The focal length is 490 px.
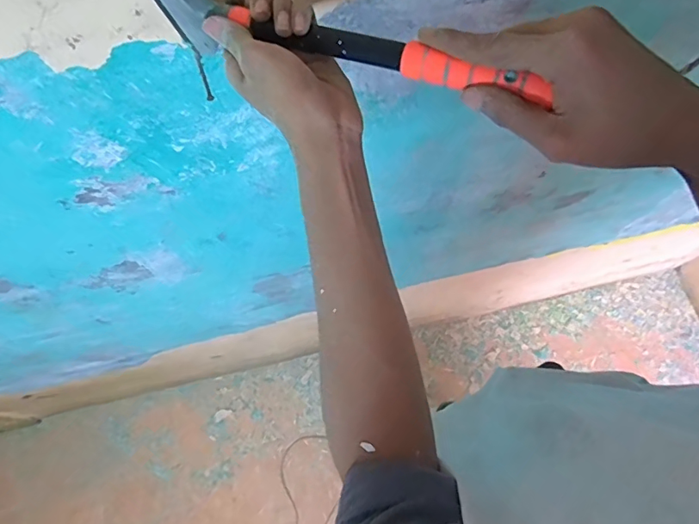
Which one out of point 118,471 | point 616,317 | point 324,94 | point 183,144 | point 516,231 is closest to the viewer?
point 324,94

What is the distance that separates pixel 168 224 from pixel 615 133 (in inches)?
24.63

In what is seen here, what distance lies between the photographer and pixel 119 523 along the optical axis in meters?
1.866

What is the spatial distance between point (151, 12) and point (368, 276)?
0.275m

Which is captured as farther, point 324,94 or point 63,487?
point 63,487

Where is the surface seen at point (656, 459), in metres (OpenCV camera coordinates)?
(0.177, 0.113, 0.284)

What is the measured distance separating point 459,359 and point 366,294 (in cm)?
181.4

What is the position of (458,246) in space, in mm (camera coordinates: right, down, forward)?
(269, -39, 1197)

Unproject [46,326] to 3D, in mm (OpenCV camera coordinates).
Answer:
(-625, 132, 1010)

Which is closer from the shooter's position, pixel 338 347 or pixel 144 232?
pixel 338 347

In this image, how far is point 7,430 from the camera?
6.302 feet

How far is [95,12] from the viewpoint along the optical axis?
1.231 feet

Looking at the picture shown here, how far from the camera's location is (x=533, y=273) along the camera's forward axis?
68.83 inches

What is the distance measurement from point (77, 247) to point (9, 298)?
0.215 m

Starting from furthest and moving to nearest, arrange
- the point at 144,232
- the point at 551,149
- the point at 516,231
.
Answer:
the point at 516,231 > the point at 144,232 > the point at 551,149

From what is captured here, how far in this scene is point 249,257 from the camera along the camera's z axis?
36.66 inches

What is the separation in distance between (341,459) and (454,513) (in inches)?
3.43

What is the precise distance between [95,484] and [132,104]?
6.237 feet

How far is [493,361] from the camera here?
6.695 ft

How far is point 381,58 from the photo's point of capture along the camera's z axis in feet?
1.075

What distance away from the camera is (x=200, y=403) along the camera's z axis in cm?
195.8

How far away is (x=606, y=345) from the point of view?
2.083 m

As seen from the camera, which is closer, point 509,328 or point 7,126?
point 7,126
